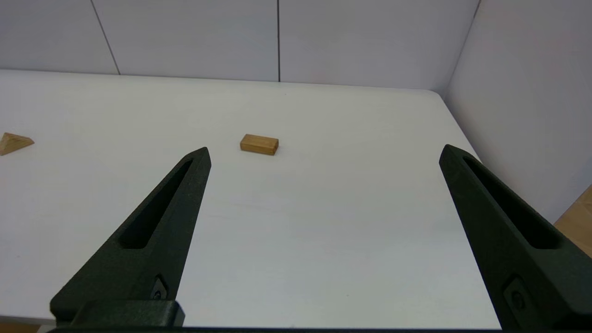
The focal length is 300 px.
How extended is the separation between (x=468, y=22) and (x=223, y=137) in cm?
51.8

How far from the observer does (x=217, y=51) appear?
646 millimetres

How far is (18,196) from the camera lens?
40.8cm

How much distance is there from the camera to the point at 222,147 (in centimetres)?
49.9

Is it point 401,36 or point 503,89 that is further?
point 401,36

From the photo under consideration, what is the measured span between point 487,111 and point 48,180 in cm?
71.1

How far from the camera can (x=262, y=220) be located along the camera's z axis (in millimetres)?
381

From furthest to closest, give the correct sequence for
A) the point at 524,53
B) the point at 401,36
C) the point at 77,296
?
the point at 401,36 > the point at 524,53 > the point at 77,296

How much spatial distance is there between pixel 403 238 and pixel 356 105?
33.1 centimetres

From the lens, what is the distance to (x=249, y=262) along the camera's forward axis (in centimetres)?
33.5

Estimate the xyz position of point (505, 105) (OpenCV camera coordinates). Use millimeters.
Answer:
(331, -99, 470)

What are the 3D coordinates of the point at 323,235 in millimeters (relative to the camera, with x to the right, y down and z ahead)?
(32, 82, 365)

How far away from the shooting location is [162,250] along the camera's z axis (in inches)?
3.09

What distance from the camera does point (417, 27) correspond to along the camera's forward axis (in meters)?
0.59

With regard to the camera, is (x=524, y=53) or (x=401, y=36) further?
(x=401, y=36)

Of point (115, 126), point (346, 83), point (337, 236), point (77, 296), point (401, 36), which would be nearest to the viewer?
point (77, 296)

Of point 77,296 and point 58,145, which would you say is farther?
point 58,145

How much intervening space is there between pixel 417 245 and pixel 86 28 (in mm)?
767

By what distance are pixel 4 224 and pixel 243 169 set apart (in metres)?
0.30

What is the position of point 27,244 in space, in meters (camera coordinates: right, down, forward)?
(-0.316, 0.090, 0.348)

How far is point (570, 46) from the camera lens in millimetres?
362

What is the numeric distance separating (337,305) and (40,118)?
0.64 metres

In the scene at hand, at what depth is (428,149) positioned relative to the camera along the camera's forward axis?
0.50m
